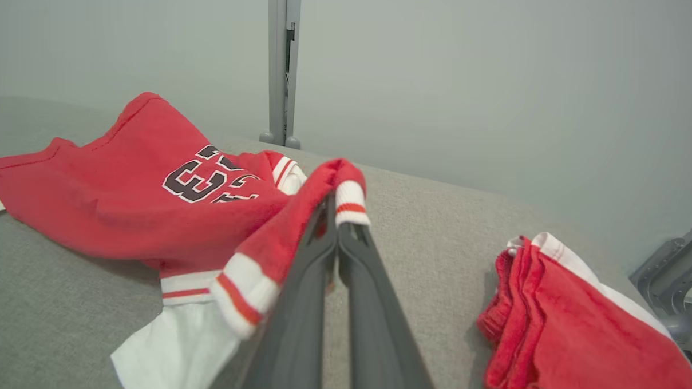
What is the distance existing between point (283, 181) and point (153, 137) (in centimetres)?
19.4

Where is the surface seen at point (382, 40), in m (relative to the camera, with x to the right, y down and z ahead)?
(0.074, -0.313, 0.557)

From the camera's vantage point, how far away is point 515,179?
656 mm

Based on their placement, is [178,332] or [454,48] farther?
[454,48]

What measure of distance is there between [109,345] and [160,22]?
2.328 feet

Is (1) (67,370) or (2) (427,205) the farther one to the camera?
(2) (427,205)

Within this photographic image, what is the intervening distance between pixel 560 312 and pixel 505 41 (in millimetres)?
515

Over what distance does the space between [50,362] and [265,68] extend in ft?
2.01

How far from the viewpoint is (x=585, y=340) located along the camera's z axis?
186mm

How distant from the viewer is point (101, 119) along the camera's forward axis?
1.385 feet

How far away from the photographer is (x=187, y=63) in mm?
647

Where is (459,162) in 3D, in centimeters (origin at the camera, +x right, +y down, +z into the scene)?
(26.6, -7.7, 66.2)

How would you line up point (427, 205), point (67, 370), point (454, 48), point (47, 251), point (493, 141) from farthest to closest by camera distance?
point (493, 141) > point (454, 48) > point (427, 205) > point (47, 251) > point (67, 370)

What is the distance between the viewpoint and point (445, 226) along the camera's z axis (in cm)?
31.8

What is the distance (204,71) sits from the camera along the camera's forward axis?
25.60 inches

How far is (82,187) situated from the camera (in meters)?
0.26

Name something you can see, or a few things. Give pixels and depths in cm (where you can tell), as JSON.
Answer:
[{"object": "jersey", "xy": [119, 197], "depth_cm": 25.5}, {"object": "striped band", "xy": [351, 199]}]

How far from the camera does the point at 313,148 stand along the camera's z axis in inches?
28.31
